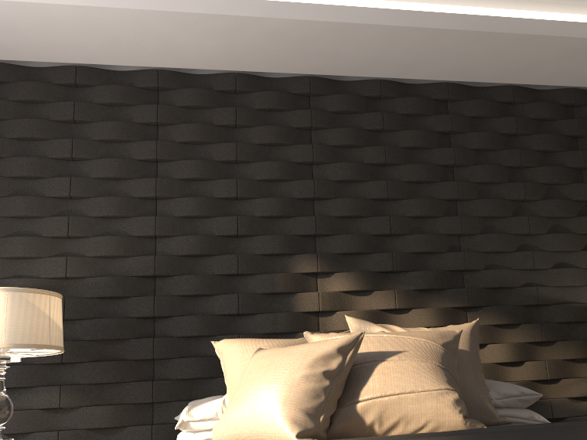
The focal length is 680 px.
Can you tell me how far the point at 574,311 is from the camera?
11.7ft

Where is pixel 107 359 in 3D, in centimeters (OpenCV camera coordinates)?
(-86, 65, 330)

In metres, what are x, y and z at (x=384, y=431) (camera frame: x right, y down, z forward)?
(0.31, 0.73, 2.31)

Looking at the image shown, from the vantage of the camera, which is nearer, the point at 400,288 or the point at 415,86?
the point at 400,288

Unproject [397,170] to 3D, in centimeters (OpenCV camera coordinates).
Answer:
(57, -27, 370)

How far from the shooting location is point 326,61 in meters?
3.62

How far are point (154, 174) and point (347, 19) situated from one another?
1.25m

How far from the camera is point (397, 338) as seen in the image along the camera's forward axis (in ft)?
8.36

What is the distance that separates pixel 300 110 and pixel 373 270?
95 cm

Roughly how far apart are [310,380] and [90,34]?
6.70 ft

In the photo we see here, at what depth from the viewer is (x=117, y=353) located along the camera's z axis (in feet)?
10.9

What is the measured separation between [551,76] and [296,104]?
1489 millimetres

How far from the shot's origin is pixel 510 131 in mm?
3815

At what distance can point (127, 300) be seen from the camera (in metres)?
3.37

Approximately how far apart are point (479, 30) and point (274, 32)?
1.01 meters

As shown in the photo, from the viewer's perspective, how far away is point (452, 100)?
3.86m

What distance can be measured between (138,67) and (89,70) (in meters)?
0.25

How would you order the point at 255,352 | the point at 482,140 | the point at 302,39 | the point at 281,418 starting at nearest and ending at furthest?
the point at 281,418 < the point at 255,352 < the point at 302,39 < the point at 482,140

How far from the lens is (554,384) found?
137 inches

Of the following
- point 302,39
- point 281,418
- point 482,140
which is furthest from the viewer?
point 482,140

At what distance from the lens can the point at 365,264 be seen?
3.55m

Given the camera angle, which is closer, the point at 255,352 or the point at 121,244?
the point at 255,352

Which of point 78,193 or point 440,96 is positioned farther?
point 440,96
